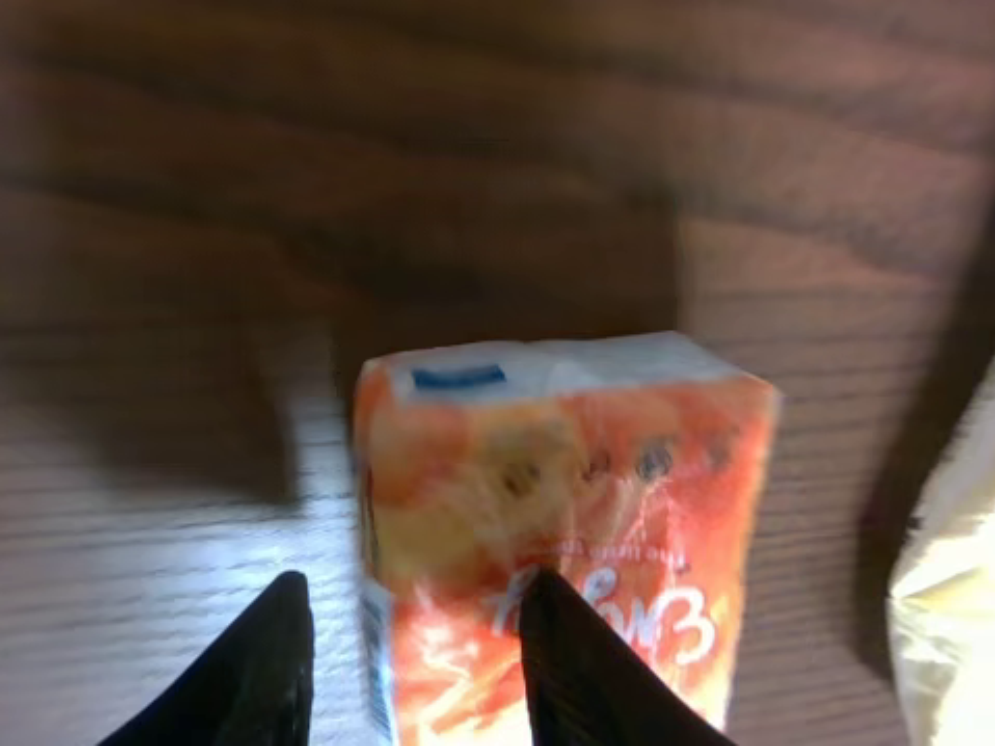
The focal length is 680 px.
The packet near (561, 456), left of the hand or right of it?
Right
